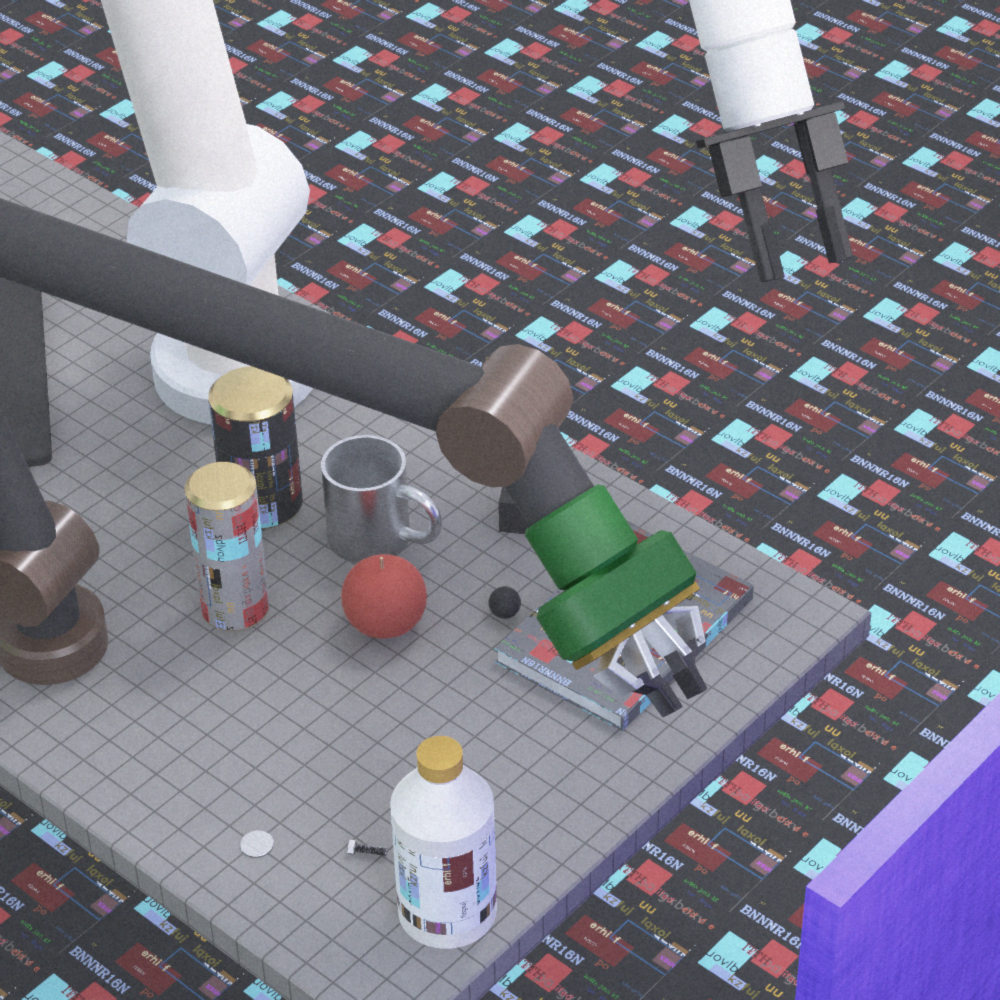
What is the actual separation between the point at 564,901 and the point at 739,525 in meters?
1.237

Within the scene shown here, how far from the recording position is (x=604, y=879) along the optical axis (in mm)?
1806

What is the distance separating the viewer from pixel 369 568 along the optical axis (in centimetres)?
192.6

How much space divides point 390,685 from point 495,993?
2.143ft

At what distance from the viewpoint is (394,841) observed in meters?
1.692

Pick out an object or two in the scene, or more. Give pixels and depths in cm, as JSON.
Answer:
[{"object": "coin", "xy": [256, 844], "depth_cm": 180.1}, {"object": "can", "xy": [227, 545], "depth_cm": 189.8}]

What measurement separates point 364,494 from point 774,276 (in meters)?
0.358

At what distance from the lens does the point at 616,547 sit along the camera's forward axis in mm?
1628

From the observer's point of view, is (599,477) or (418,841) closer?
(418,841)

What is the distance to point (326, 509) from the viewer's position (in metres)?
2.005

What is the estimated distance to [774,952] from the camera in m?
2.500

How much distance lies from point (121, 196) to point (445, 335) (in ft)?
1.796

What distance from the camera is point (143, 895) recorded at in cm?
256.8

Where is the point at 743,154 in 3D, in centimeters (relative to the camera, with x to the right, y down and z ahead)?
(17.8, -25.2, 185.9)

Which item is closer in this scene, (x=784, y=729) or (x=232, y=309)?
(x=232, y=309)

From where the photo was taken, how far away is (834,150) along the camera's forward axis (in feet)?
6.155

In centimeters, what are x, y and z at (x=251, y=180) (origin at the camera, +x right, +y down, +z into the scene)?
(-19.9, -25.6, 204.1)

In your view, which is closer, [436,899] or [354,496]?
[436,899]
